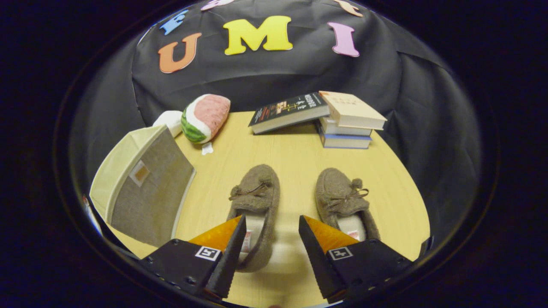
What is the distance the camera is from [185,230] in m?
0.19

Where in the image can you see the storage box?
[143,188]

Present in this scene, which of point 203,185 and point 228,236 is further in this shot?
point 203,185

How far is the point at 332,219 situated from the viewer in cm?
18.8

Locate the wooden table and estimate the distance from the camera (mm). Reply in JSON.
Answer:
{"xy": [291, 154], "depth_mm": 380}

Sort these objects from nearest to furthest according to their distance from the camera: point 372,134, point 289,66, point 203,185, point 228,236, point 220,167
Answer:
1. point 228,236
2. point 203,185
3. point 220,167
4. point 372,134
5. point 289,66

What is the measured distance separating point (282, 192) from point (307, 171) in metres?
0.09

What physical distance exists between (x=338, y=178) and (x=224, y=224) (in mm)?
215

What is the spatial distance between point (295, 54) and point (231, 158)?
0.65m

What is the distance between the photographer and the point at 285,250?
0.576ft

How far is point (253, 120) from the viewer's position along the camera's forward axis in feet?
1.55

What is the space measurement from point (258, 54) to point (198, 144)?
57.4 cm

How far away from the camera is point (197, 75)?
0.53 m

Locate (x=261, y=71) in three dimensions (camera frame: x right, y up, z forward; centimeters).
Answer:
(-8.2, 49.4, 56.7)

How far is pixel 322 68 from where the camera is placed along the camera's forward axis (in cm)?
54.9

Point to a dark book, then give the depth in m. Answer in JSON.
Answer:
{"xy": [289, 112], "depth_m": 0.408}

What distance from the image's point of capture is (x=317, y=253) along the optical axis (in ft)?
0.24

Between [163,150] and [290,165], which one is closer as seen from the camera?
[163,150]

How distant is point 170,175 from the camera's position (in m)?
0.23

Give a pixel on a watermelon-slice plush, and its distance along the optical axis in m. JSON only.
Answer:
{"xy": [205, 117], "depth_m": 0.387}

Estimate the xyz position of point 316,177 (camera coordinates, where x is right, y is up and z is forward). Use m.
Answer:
(0.089, -0.056, 0.309)
